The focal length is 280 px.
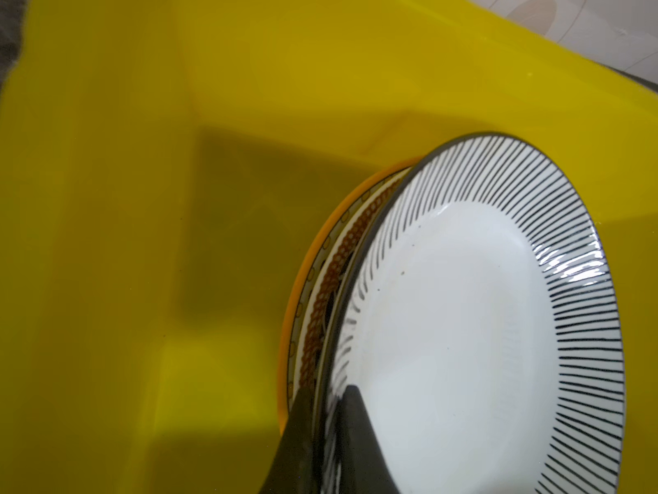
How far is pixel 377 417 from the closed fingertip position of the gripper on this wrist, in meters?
0.046

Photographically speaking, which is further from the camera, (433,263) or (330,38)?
(433,263)

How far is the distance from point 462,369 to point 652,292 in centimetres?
19.1

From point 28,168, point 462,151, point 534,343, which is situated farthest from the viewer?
point 534,343

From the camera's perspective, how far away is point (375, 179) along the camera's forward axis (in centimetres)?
11.0

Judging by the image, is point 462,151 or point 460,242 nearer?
point 462,151

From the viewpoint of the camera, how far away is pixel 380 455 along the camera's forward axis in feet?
0.218

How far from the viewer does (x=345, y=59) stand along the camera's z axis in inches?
3.99

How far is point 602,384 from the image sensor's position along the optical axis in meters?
0.158

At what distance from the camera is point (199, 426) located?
0.435 ft

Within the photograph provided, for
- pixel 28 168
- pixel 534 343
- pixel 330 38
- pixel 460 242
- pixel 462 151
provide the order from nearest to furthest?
pixel 28 168 < pixel 330 38 < pixel 462 151 < pixel 460 242 < pixel 534 343

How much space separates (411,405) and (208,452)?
100 mm

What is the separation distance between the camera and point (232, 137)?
0.150m

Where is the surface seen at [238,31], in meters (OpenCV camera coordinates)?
(-0.030, -0.068, 0.093)

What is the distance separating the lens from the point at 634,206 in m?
0.213

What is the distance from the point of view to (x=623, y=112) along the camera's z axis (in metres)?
0.118

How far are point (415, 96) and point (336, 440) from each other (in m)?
0.121

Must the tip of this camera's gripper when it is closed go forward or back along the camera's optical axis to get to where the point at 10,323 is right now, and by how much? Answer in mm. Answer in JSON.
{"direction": "back", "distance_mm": 49}

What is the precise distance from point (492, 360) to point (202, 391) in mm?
156

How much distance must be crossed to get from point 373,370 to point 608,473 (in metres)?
0.137

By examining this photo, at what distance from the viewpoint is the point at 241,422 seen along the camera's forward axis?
139 millimetres

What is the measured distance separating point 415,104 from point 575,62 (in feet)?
0.187

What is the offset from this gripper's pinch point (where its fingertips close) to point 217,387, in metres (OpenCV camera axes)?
(-0.053, 0.014, 0.042)

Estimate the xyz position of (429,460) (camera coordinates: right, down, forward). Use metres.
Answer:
(0.050, 0.100, 0.140)

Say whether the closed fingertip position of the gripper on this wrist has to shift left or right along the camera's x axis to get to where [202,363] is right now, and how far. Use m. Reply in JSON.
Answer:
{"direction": "left", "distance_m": 0.060}

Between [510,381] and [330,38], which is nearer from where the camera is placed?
[330,38]

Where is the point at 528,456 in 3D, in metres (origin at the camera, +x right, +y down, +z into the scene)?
(0.113, 0.111, 0.158)
